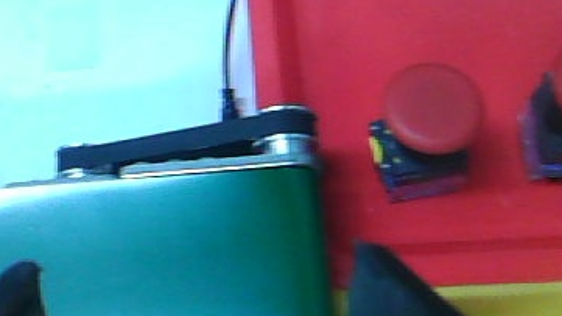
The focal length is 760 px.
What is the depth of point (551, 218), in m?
0.347
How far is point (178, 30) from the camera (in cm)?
41.8
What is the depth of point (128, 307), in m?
0.292
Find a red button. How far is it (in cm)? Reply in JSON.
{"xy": [433, 106], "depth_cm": 29.9}
